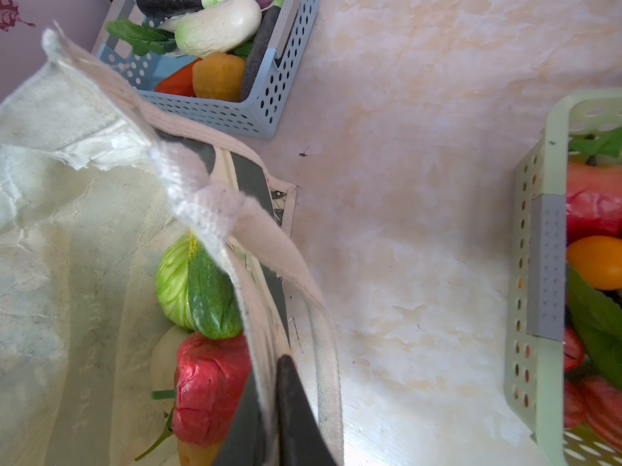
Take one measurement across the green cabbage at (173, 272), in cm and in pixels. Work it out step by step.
Actual size ~ 7.3 cm
Edges: (172, 244), (177, 324)
Apparent size = sqrt((177 - 172)**2 + (324 - 244)**2) = 80 px
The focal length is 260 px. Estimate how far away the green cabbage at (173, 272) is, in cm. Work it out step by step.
Distance from the camera = focal length * actual size / apparent size = 260 * 7.3 / 80 = 23.7 cm
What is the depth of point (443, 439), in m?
0.21
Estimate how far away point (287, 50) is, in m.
0.30
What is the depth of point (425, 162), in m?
0.27
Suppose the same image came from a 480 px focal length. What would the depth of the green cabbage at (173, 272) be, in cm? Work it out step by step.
Distance from the camera = focal length * actual size / apparent size = 480 * 7.3 / 80 = 43.8 cm
